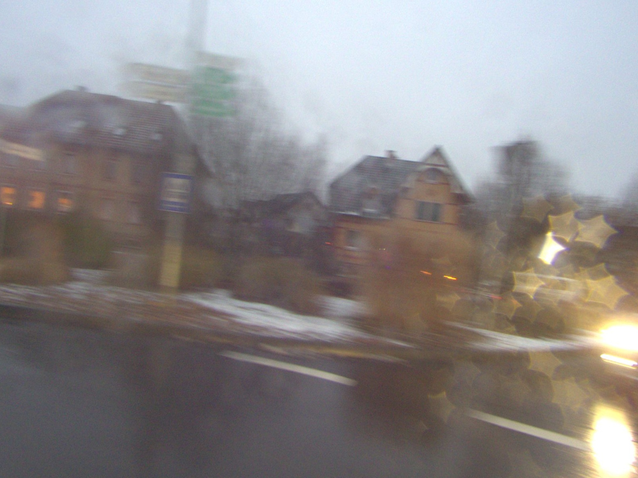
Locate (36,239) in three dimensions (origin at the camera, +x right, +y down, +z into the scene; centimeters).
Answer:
(-759, 1, 1047)

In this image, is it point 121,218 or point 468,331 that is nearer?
point 468,331

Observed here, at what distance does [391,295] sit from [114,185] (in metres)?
29.8

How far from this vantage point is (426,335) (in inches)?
284

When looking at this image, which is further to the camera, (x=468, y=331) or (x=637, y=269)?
(x=637, y=269)

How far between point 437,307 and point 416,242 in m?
1.24

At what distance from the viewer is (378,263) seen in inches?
296

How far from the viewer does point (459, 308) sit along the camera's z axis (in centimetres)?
772

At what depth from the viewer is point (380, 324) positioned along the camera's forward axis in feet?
24.5

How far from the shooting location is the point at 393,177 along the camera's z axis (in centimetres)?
3358

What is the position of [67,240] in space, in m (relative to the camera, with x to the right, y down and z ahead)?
(-7.64, 0.05, 11.88)

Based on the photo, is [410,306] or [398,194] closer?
[410,306]

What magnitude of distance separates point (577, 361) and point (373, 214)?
2292 centimetres

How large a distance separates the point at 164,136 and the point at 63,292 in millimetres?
9077

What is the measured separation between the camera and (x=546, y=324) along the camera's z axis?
31.6ft

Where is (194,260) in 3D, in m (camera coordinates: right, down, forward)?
(-2.89, 0.49, 9.11)

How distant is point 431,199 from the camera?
30483 mm

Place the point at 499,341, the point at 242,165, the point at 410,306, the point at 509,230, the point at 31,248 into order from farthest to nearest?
1. the point at 509,230
2. the point at 242,165
3. the point at 31,248
4. the point at 499,341
5. the point at 410,306

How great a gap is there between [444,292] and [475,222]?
9149mm

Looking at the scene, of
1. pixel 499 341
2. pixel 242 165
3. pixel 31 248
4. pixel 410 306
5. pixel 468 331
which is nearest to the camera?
pixel 410 306

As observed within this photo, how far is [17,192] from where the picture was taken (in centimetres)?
3039

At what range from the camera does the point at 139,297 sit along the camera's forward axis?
710 centimetres

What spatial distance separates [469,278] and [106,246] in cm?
1096
